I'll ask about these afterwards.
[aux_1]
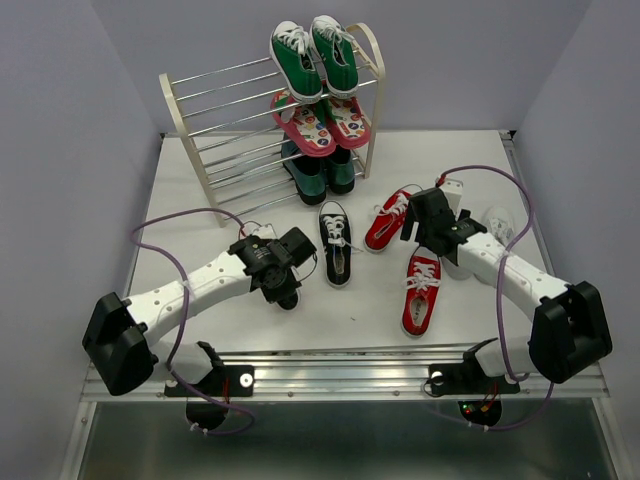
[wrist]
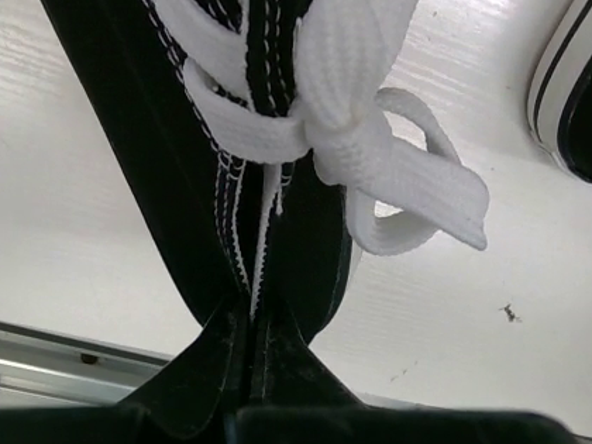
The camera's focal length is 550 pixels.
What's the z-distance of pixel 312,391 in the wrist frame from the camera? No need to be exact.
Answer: Approx. 83 millimetres
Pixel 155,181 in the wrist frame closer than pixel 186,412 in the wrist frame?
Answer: No
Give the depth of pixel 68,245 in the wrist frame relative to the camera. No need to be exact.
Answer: Approx. 234 millimetres
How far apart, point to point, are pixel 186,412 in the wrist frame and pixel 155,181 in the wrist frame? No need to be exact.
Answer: Approx. 74 millimetres
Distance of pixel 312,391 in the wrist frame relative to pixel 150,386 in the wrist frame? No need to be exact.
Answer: Approx. 26 millimetres
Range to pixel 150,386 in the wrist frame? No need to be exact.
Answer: Approx. 85 millimetres
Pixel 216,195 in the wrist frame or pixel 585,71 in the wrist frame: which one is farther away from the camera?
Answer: Pixel 585,71 in the wrist frame
